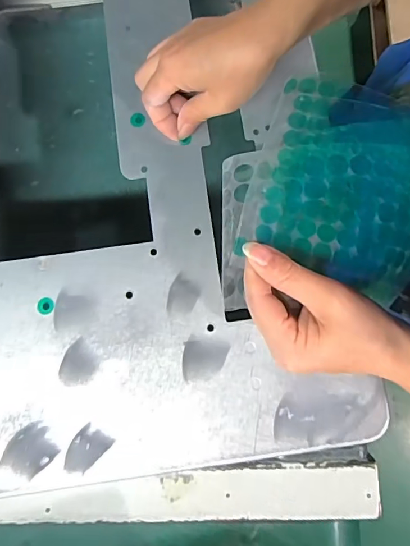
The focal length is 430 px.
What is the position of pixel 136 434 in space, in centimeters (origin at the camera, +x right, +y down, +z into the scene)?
(-4.8, 10.4, 32.0)

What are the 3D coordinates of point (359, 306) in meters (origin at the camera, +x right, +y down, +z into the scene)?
(0.085, 0.015, 0.250)

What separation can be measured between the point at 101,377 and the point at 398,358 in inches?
7.53

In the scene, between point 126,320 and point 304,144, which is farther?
point 126,320

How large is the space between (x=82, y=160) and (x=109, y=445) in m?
0.28

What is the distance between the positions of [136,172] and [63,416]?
177 mm

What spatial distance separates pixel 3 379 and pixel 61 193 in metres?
0.20

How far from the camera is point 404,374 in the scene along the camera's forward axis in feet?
0.86

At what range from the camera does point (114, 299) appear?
1.038 feet

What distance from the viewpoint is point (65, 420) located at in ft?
1.04

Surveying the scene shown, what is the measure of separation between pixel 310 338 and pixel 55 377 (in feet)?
0.59

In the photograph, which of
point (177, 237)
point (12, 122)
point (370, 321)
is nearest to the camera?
point (370, 321)

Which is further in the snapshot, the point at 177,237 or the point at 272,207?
the point at 177,237

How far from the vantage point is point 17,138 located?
442mm

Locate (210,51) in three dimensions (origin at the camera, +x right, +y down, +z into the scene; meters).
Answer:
(0.003, -0.138, 0.243)

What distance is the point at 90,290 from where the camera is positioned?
316mm

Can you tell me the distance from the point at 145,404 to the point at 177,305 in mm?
69

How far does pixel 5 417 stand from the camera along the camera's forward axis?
0.31 m

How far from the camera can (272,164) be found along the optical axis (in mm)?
292

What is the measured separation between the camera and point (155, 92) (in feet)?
0.89

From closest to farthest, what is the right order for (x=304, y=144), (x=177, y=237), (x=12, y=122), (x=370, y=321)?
(x=370, y=321) → (x=304, y=144) → (x=177, y=237) → (x=12, y=122)

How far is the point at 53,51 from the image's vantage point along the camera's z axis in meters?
0.44

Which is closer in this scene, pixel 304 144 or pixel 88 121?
pixel 304 144
